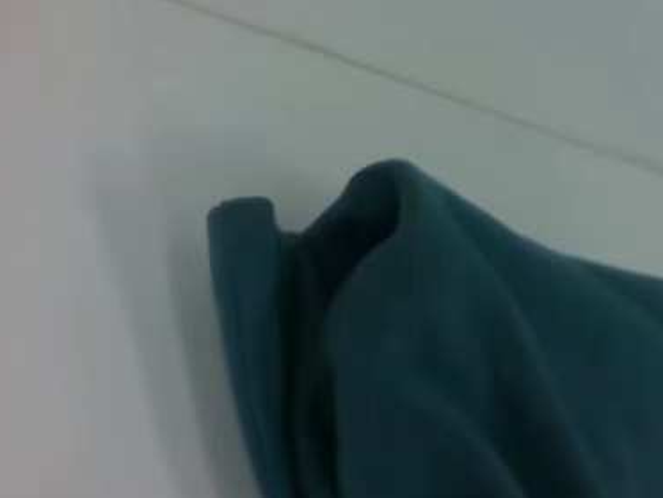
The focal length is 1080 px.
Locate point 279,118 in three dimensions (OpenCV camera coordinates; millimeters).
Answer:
(-14, -35, 289)

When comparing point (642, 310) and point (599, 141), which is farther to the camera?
point (599, 141)

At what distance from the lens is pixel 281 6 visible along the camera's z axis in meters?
0.317

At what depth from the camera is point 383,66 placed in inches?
12.78

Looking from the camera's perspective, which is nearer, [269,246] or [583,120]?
[269,246]

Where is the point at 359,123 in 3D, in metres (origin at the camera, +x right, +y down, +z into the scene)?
(0.008, -0.035, 0.304)

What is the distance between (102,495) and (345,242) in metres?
0.088

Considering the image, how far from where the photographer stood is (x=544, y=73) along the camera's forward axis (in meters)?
0.367

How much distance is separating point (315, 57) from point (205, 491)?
0.142m

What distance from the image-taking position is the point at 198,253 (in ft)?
0.818

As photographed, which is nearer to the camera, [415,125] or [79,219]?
[79,219]

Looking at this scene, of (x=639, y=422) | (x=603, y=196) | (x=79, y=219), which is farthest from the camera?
(x=603, y=196)

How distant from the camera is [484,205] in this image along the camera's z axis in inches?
12.21

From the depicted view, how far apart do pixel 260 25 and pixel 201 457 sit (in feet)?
0.452

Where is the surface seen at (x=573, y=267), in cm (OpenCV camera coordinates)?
(6.8, 0.5, 30.4)

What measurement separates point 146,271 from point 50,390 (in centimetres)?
3.8

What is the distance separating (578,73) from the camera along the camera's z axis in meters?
0.379

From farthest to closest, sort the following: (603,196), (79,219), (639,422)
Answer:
(603,196)
(639,422)
(79,219)

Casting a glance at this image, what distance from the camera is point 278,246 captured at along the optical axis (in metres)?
0.250

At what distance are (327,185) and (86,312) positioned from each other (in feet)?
0.267

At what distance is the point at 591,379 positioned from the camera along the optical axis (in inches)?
11.12

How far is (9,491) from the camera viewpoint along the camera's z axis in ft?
0.645
